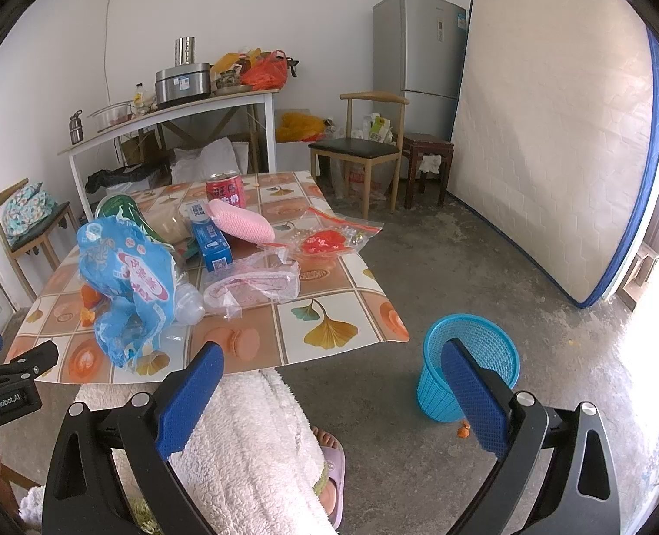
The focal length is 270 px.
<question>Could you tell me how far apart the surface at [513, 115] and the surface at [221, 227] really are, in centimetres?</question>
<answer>That's roughly 169.0 centimetres.</answer>
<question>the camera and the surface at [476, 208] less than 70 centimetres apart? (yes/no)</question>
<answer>No.</answer>
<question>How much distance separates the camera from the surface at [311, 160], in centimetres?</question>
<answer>The surface at [311, 160] sits about 138.8 centimetres away.</answer>
